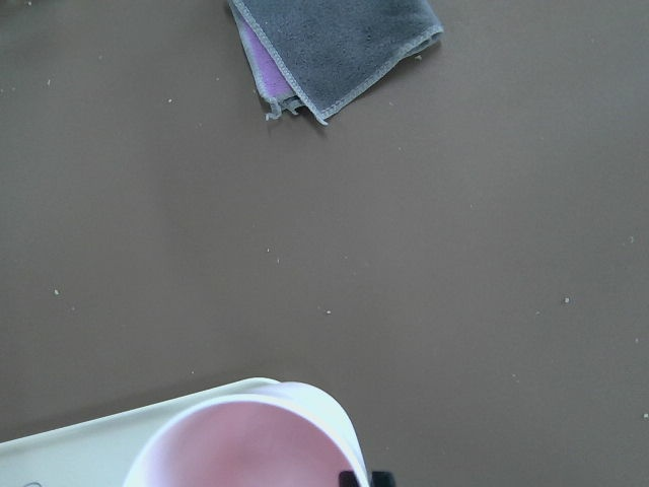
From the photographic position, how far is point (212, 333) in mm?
336

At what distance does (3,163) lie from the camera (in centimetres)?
38.0

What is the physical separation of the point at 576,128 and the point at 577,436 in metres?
0.19

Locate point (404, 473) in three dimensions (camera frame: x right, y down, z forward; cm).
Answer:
(5.1, 15.0, 30.4)

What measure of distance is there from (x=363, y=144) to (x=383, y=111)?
1.06 inches

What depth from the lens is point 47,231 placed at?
36.8cm

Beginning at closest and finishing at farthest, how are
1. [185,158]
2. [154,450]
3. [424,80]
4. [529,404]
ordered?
[154,450], [529,404], [424,80], [185,158]

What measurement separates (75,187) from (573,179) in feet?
1.18

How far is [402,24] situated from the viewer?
0.31 meters

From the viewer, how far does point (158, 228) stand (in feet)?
1.15

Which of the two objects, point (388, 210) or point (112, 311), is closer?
point (388, 210)

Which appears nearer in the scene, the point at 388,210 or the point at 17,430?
the point at 388,210

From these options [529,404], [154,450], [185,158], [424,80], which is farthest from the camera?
[185,158]

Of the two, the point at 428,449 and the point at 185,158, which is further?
the point at 185,158

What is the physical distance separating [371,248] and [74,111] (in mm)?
259

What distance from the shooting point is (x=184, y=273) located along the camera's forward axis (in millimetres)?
344

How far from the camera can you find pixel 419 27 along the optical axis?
0.31 meters

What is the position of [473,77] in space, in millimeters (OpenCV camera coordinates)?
(99, -111, 316)

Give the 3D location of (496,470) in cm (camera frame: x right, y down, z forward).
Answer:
(10.7, 14.3, 29.4)

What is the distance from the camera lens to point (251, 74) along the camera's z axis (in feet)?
1.13

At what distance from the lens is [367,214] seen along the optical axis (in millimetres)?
322

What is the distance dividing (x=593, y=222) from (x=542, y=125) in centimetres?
7.0

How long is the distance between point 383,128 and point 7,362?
339 mm
